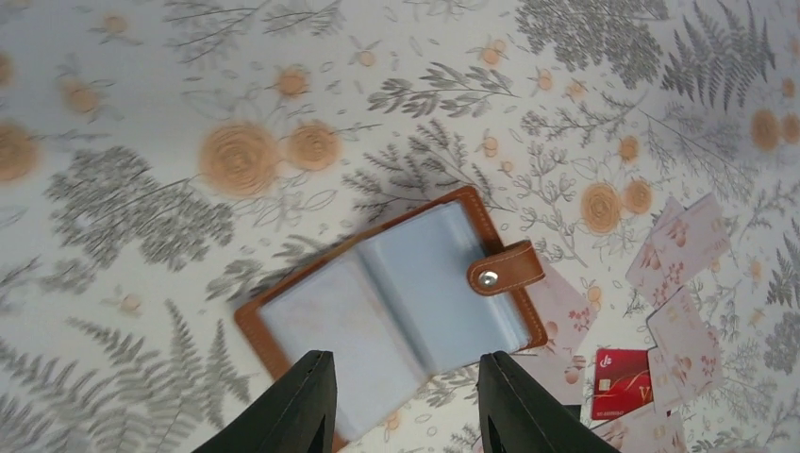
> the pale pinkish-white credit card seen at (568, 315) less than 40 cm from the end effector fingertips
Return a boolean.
True
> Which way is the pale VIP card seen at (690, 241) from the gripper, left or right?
Right
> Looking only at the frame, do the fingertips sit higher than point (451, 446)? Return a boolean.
True
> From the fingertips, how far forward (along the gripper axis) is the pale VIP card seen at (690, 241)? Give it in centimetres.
About 23.9 cm
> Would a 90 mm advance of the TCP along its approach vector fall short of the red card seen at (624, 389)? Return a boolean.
True
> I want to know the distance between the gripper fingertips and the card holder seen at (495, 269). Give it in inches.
About 5.0 in
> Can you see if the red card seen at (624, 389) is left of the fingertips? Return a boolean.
False
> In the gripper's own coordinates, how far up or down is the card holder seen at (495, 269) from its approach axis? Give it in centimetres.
Down: 4.0 cm
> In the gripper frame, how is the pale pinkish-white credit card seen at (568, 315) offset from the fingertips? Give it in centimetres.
Right: 11.8 cm / down: 11.4 cm / forward: 17.2 cm
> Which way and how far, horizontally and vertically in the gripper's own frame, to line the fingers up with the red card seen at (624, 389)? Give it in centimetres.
Right: 17.1 cm / down: 18.0 cm
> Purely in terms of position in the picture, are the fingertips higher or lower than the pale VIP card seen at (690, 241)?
Lower
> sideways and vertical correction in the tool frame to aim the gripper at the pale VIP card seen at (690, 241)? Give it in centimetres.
Right: 24.1 cm / down: 8.7 cm
